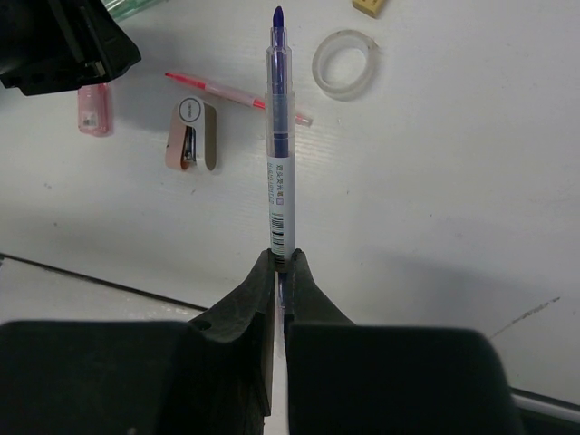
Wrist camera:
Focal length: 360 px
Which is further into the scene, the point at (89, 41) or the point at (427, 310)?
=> Probably the point at (427, 310).
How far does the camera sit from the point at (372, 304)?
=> 31.9 centimeters, roughly.
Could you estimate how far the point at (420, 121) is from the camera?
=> Roughly 29.8 centimeters.
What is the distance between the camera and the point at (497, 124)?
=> The depth is 28.8 centimeters.
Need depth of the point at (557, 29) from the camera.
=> It's roughly 27.5 centimeters from the lens.
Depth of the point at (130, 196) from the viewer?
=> It's roughly 35.2 centimeters from the lens.
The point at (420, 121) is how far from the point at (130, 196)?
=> It comes to 28.2 centimeters.
